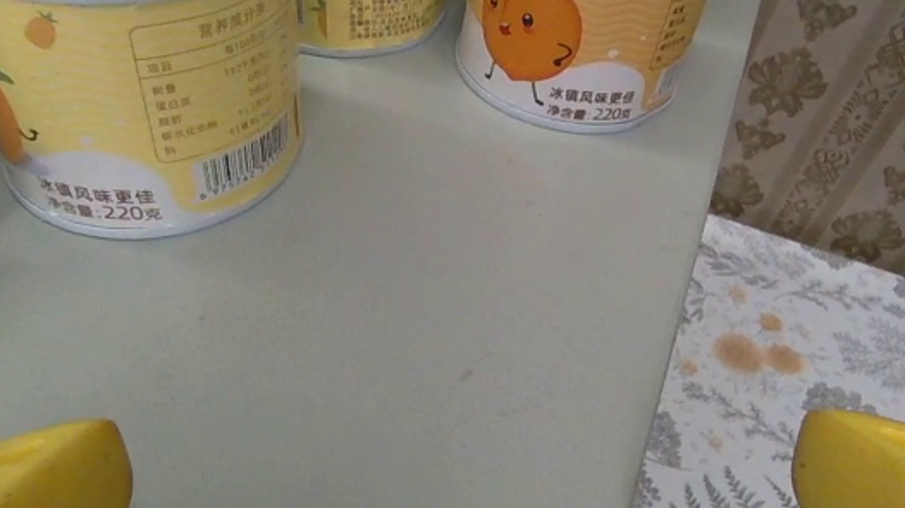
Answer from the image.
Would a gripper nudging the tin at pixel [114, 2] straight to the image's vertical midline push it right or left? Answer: Right.
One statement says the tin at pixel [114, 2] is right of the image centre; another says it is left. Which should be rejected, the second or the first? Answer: The first.
